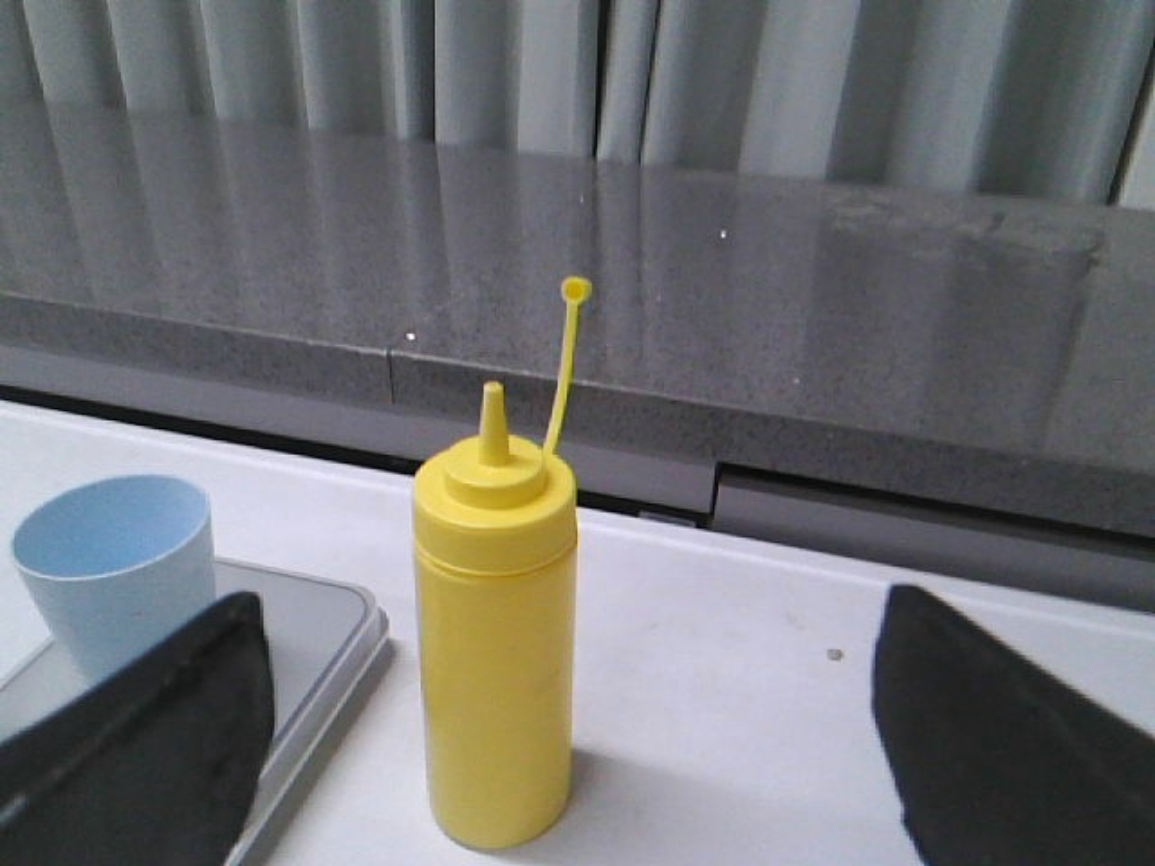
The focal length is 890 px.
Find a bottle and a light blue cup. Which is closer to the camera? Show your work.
Bottle: at (495, 497), depth ≈ 31.0 cm
Light blue cup: at (114, 554), depth ≈ 39.4 cm
Depths: 31.0 < 39.4
Closer to the camera: bottle
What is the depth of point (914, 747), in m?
0.105
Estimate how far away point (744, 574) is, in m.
0.548
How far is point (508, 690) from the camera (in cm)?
33.2
